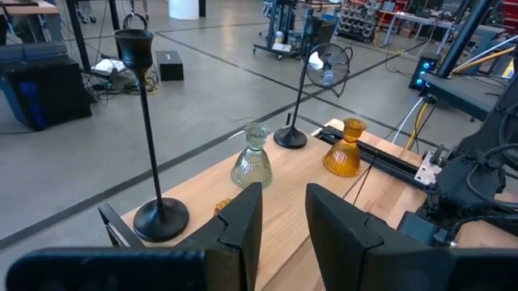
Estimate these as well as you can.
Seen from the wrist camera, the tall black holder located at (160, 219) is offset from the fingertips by thirteen centimetres left.
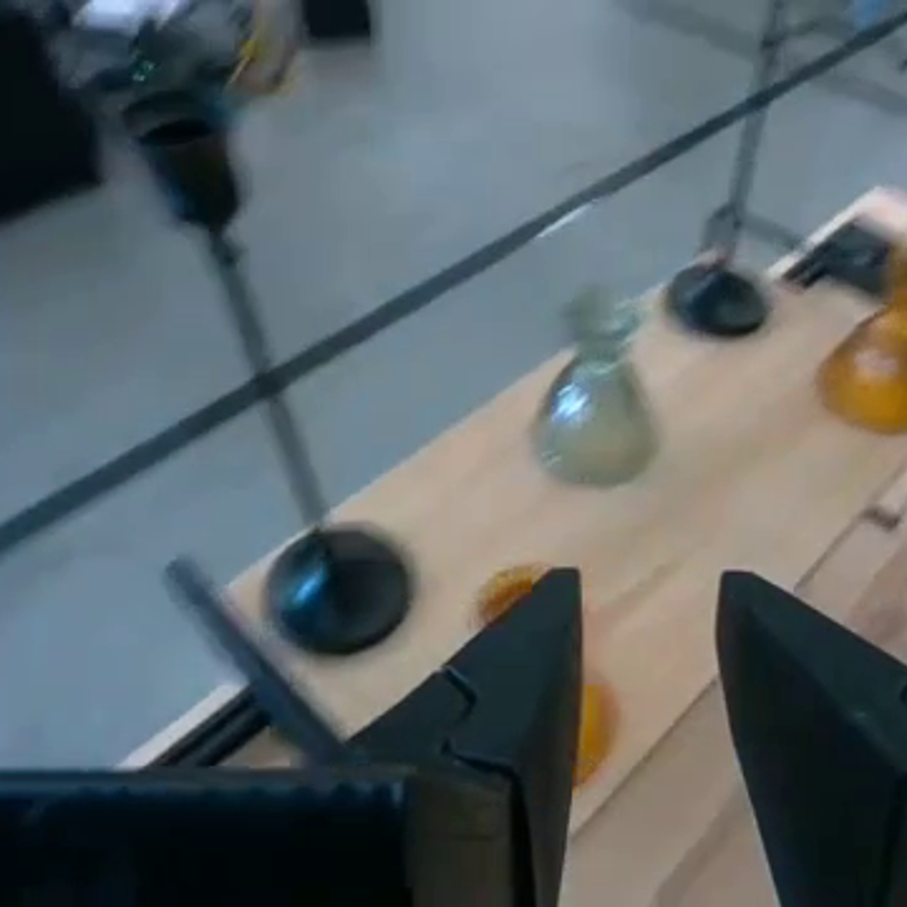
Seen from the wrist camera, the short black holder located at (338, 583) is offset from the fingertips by twelve centimetres left.
